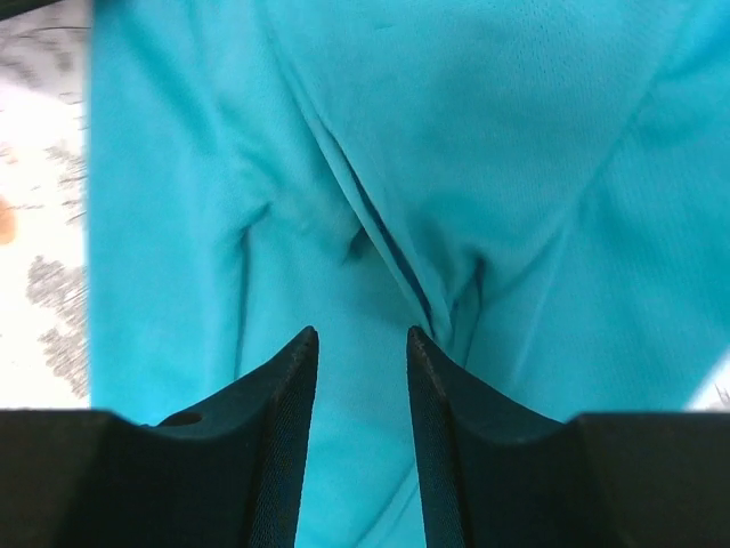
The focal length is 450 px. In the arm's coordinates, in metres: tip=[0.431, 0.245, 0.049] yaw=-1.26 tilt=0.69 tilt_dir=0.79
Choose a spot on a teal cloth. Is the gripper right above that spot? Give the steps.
Teal cloth: pixel (493, 174)
Spot straight below the gripper: (389, 309)
Offset right in the picture ≈ 0.037 m
Offset up in the picture ≈ 0.052 m
Picture right, in the arm's axes = (cos(yaw), sin(yaw)) = (cos(-1.26), sin(-1.26)) = (0.306, -0.952)
Picture up, in the arm's axes = (-sin(yaw), cos(yaw)) = (0.952, 0.306)
Move = offset right * picture right + offset up * picture up = 0.037 * (0.306, -0.952) + 0.052 * (0.952, 0.306) = (0.061, -0.019) m
New position = tip + move = (0.431, 0.245) + (0.061, -0.019) = (0.492, 0.226) m
Distance to move = sqrt(0.061^2 + (-0.019)^2) = 0.064 m
Lined up (within 0.02 m)? 0.064 >= 0.02, so no
